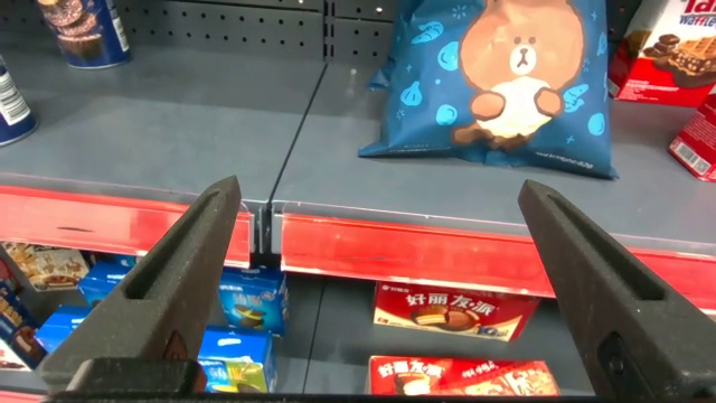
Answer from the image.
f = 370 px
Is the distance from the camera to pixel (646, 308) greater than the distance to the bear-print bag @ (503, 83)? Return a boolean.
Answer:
false
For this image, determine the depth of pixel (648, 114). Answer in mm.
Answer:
roughly 426 millimetres
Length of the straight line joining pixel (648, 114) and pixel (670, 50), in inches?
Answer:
roughly 2.8 inches
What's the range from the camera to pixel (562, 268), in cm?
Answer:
roughly 10.1 centimetres
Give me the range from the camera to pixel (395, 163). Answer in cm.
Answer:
roughly 31.1 centimetres
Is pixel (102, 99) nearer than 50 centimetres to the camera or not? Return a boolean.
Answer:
true
